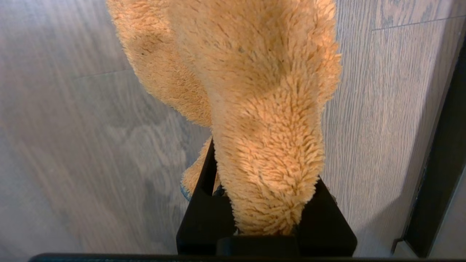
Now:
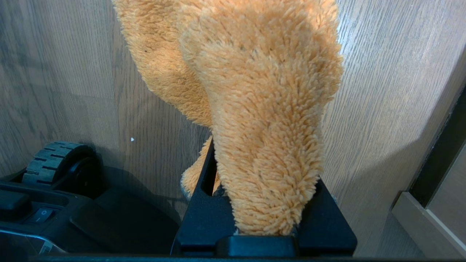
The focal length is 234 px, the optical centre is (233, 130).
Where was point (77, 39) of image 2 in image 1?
[10, 215]
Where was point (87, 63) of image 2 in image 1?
[32, 231]
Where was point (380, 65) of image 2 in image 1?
[341, 147]
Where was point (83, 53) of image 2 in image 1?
[24, 224]
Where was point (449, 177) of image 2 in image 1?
[440, 240]
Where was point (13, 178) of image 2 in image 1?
out of view
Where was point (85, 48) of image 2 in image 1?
[22, 220]
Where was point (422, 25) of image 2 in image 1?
[373, 100]
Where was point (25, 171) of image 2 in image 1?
out of view
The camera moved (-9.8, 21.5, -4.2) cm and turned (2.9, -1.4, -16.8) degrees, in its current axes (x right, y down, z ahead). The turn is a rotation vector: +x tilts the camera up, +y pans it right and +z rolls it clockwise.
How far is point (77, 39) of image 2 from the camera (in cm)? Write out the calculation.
Same point in image 1: (10, 215)
Lens distortion: small
With the camera's turn undone = (10, 215) rotated by (-2.9, 1.4, 16.8) degrees = (2, 159)
Parallax in y = 159 - 39 = 120 px
Pixels from centre = 159 - 130 = 29 px
Depth = (focal length · move down - pixels from centre · move ahead) / parallax = (234 · 21.5 - 29 · (-4.2)) / 120 = (5031 - (-121.8)) / 120 = 5152.8 / 120 = 42.9 cm
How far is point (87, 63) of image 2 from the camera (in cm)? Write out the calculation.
Same point in image 1: (32, 231)
Lens distortion: small
With the camera's turn undone = (32, 231) rotated by (-2.9, 1.4, 16.8) degrees = (16, 181)
Parallax in y = 181 - 63 = 118 px
Pixels from centre = 181 - 130 = 51 px
Depth = (focal length · move down - pixels from centre · move ahead) / parallax = (234 · 21.5 - 51 · (-4.2)) / 118 = (5031 - (-214.2)) / 118 = 5245.2 / 118 = 44.5 cm
